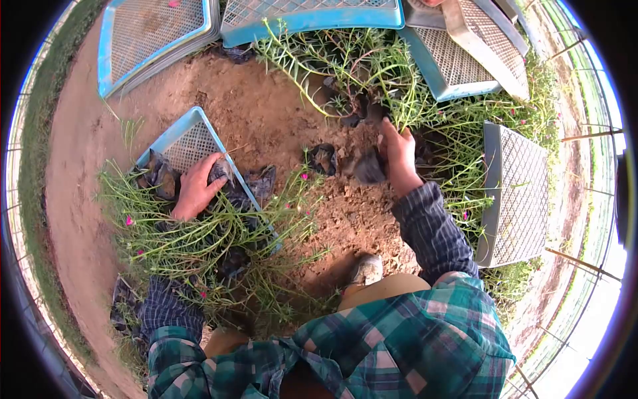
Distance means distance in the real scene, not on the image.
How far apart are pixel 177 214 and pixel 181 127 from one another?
0.245 meters

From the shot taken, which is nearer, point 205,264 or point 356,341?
point 356,341

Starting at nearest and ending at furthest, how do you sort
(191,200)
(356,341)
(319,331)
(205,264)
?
(356,341)
(319,331)
(205,264)
(191,200)

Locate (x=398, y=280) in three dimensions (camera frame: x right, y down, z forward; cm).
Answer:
(11.1, 10.9, 24.8)

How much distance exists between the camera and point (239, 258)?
485 millimetres

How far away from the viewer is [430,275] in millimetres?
309

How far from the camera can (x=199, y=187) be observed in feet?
1.215

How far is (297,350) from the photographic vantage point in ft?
0.621

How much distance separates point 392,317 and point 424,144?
0.476 metres

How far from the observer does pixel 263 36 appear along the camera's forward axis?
0.928ft

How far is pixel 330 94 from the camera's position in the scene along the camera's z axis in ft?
1.490

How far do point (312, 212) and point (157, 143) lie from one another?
454 millimetres

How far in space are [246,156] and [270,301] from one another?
1.181 ft

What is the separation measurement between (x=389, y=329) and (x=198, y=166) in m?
0.450

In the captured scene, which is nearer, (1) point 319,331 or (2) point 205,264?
(1) point 319,331

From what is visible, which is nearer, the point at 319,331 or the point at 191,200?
the point at 319,331

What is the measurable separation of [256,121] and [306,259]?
396mm

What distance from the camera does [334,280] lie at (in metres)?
0.573

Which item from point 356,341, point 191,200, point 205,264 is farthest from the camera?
point 191,200

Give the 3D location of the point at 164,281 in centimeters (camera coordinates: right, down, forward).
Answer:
(-25.9, 13.7, 25.5)

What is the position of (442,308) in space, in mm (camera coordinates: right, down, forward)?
(131, 114, 164)

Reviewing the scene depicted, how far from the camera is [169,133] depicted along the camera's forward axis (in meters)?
0.397

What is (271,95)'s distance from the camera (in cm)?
47.5
